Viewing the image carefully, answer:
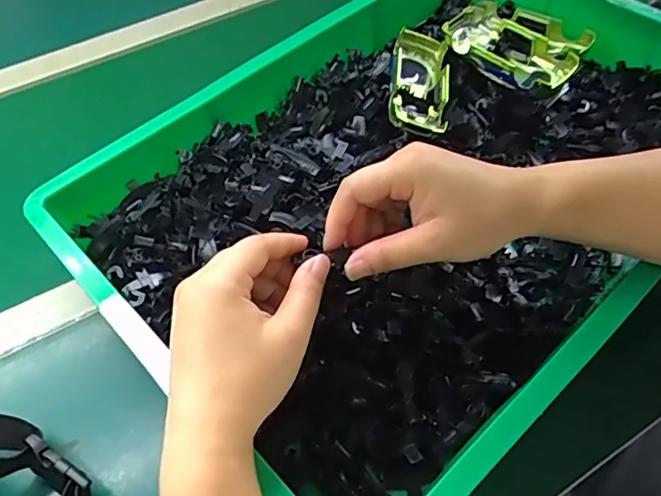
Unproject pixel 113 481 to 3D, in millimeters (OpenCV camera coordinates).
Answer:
(-150, 161, 377)

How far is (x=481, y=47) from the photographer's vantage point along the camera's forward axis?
522mm

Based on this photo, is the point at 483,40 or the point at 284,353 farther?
the point at 483,40

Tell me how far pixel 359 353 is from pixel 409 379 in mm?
37

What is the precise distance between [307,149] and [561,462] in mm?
337

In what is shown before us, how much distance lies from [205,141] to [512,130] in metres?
0.286

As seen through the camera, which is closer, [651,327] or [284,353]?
[284,353]

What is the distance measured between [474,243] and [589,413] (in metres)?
0.239

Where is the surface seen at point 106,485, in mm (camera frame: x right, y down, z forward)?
(-154, 163, 377)

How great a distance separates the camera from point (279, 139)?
483 mm

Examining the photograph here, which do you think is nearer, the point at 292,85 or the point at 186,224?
the point at 186,224

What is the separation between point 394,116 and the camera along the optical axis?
0.484 metres

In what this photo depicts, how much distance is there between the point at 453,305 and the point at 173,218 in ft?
0.745

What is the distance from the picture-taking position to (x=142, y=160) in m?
0.477

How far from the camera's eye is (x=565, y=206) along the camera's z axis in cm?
31.5

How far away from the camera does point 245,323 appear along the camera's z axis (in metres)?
0.273

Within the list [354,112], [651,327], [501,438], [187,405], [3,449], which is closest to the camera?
[187,405]

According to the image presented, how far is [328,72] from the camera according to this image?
536 millimetres

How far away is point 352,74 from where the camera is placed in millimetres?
533

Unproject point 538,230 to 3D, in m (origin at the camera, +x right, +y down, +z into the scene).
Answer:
(0.124, -0.011, 0.327)

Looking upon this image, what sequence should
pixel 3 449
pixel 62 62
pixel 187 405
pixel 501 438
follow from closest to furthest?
1. pixel 187 405
2. pixel 501 438
3. pixel 3 449
4. pixel 62 62

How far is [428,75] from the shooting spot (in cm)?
54.8

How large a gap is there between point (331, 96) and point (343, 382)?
29.4cm
